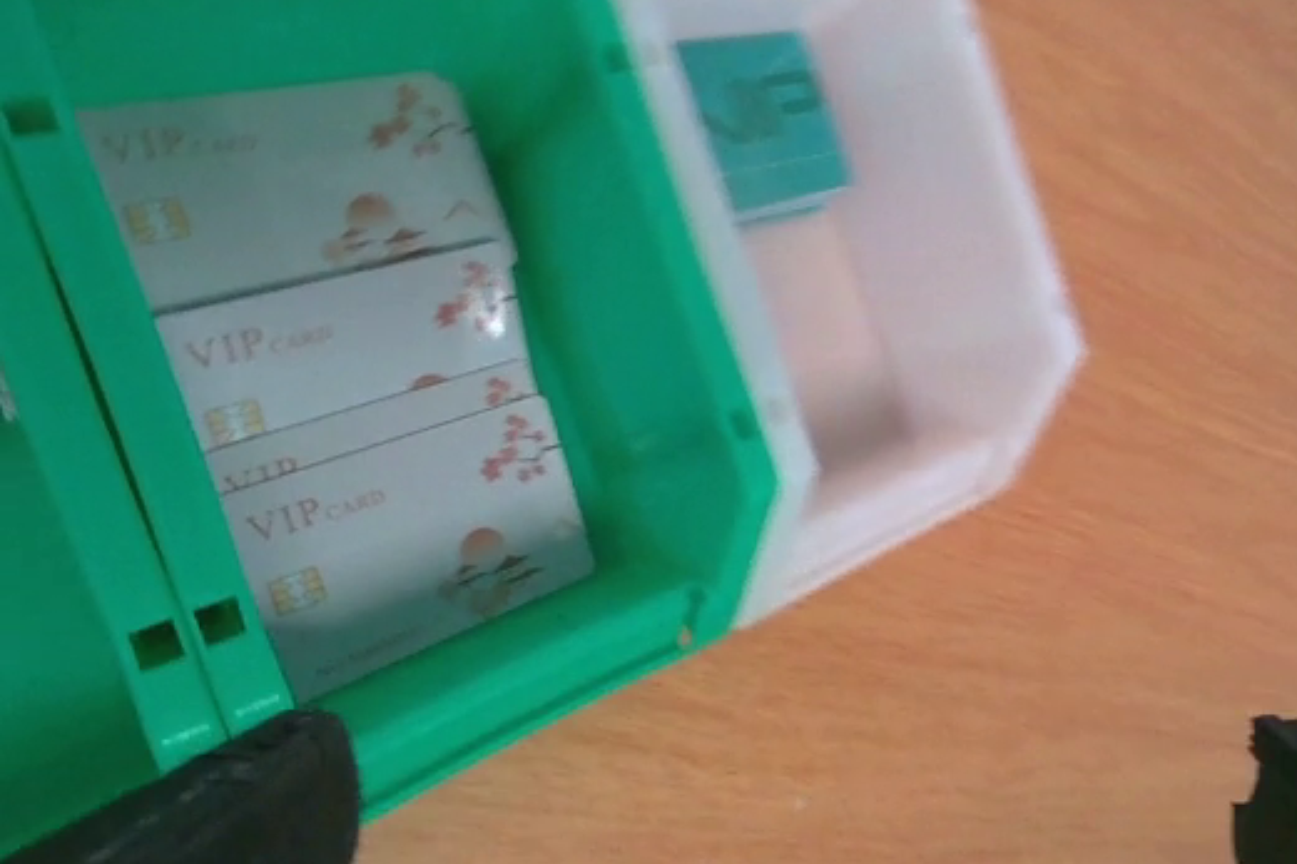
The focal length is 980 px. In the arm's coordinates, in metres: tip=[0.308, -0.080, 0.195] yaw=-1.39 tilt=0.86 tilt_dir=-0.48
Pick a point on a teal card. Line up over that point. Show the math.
Teal card: pixel (765, 120)
Going straight down, the gripper lands at: (381, 665)
Gap right in the image ~ 0.097 m
Gap up in the image ~ 0.166 m
Image right, in the arm's axes = (cos(yaw), sin(yaw)) = (cos(-1.39), sin(-1.39)) = (0.180, -0.984)
Image up, in the arm's axes = (-sin(yaw), cos(yaw)) = (0.984, 0.180)
Move = gap right * image right + gap up * image up = 0.097 * (0.180, -0.984) + 0.166 * (0.984, 0.180) = (0.181, -0.066) m
New position = tip + move = (0.308, -0.080) + (0.181, -0.066) = (0.489, -0.146) m
Distance to move = sqrt(0.181**2 + (-0.066)**2) = 0.193 m
Lined up before the move (within 0.02 m)? 0.193 >= 0.02, so no
